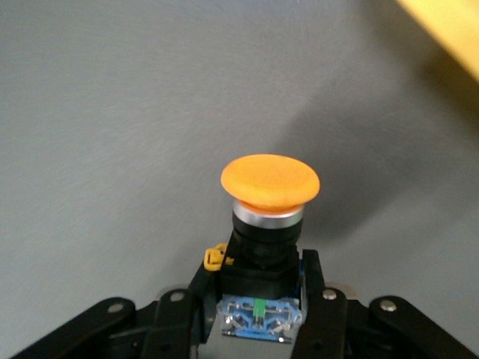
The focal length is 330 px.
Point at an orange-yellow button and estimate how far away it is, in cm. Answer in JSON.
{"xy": [271, 183], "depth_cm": 12.1}
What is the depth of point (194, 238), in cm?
20.7
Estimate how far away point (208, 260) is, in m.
0.145
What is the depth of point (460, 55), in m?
0.135
